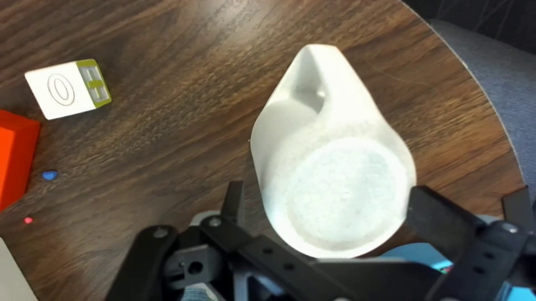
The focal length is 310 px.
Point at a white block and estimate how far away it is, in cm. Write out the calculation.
Pixel: (68, 86)
Edges: (62, 64), (74, 114)
Size in the image = √((74 - 62)² + (114 - 64)²) = 51 px
Physical size ≈ 3.1 cm
Distance from the camera = focal length × physical size / size in the image = 310 × 3.1 / 51 = 18.8 cm
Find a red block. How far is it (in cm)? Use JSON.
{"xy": [19, 128], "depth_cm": 20.2}
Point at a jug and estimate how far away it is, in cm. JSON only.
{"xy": [333, 163], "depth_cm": 13.8}
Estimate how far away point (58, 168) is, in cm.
23.6
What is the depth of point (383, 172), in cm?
14.2
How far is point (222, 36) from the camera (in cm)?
22.0
